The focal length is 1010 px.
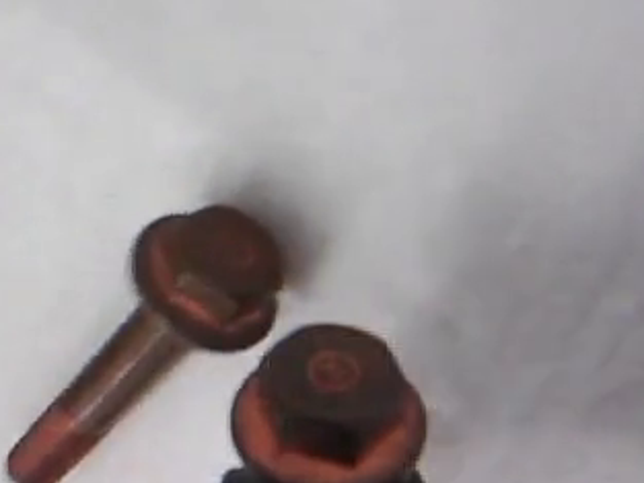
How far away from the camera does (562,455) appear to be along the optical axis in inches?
5.08

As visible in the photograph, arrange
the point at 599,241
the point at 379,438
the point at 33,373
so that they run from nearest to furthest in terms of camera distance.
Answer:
the point at 379,438 < the point at 599,241 < the point at 33,373

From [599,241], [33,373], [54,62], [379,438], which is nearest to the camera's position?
[379,438]

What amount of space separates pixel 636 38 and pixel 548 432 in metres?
0.051

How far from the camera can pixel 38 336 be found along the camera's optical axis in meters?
0.169

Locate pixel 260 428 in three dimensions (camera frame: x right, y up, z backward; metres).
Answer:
(-0.006, -0.018, -0.095)

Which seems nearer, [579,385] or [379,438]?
[379,438]

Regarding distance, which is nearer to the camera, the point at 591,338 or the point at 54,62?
the point at 591,338

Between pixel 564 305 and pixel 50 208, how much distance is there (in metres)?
0.080

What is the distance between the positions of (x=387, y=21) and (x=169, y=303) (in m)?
0.044

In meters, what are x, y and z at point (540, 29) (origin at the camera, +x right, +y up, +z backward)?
(0.024, 0.023, -0.111)

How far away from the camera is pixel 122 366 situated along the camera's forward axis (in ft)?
0.489

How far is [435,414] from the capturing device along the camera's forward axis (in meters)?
0.136

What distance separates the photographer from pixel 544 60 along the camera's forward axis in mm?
112

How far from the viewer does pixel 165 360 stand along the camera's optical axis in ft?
0.482

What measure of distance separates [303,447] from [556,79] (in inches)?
1.96

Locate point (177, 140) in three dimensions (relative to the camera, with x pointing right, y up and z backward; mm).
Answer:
(-20, 14, -140)

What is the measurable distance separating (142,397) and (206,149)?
0.043 meters

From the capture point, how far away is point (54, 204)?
15.6 centimetres

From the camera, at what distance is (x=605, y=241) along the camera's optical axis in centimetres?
11.6

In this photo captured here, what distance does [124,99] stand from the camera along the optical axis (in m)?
0.142
